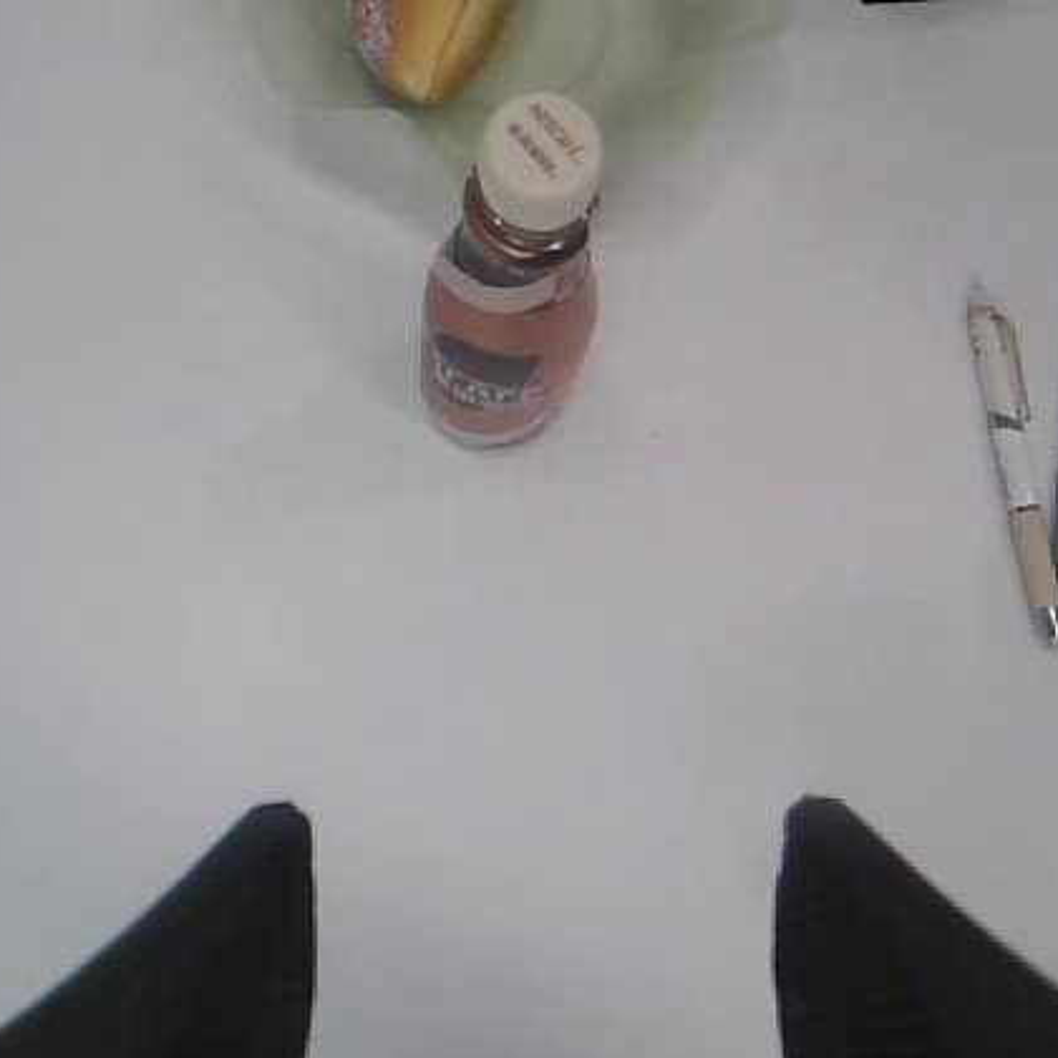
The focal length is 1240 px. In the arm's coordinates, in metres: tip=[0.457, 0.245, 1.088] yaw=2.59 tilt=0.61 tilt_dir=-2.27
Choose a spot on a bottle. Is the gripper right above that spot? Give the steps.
Bottle: pixel (510, 301)
Going straight down, the gripper lands at: (433, 868)
Gap right in the picture ≈ 0.013 m
Gap up in the picture ≈ 0.163 m
Picture right, in the arm's axes = (cos(yaw), sin(yaw)) = (cos(2.59), sin(2.59)) = (-0.852, 0.524)
Picture up, in the arm's axes = (-sin(yaw), cos(yaw)) = (-0.524, -0.852)
Move = gap right × picture right + gap up × picture up = 0.013 × (-0.852, 0.524) + 0.163 × (-0.524, -0.852) = (-0.096, -0.132) m
New position = tip + move = (0.457, 0.245) + (-0.096, -0.132) = (0.361, 0.113) m
Distance to move = √((-0.096)² + (-0.132)²) = 0.163 m
Lined up (within 0.02 m)? 0.163 ≥ 0.02, so no
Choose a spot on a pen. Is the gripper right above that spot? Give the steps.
Pen: pixel (996, 358)
Going straight down, the gripper lands at: (433, 868)
Gap right in the picture ≈ 0.218 m
Gap up in the picture ≈ 0.201 m
Picture right, in the arm's axes = (cos(yaw), sin(yaw)) = (cos(2.59), sin(2.59)) = (-0.852, 0.524)
Picture up, in the arm's axes = (-sin(yaw), cos(yaw)) = (-0.524, -0.852)
Move = gap right × picture right + gap up × picture up = 0.218 × (-0.852, 0.524) + 0.201 × (-0.524, -0.852) = (-0.291, -0.057) m
New position = tip + move = (0.457, 0.245) + (-0.291, -0.057) = (0.166, 0.188) m
Distance to move = √((-0.291)² + (-0.057)²) = 0.297 m
Lined up (within 0.02 m)? 0.297 ≥ 0.02, so no
